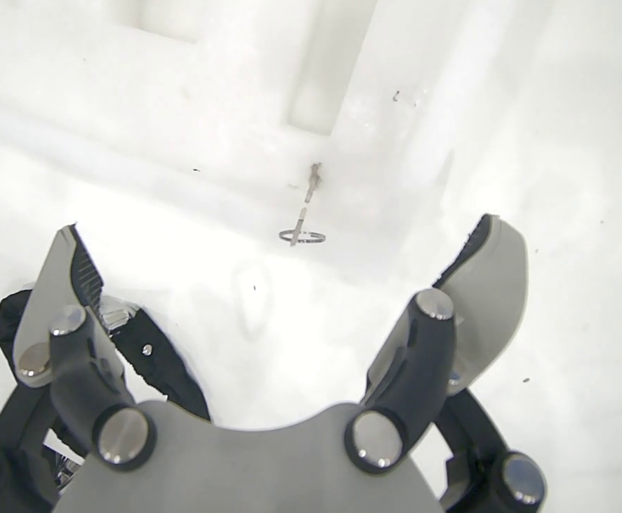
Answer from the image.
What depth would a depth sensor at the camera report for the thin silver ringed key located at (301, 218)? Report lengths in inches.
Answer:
6.5
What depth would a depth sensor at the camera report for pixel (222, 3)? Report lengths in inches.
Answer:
5.1
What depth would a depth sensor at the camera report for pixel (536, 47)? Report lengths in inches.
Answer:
5.7
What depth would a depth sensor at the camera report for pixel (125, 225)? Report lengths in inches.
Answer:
8.9
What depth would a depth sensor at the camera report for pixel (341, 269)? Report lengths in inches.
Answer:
8.6
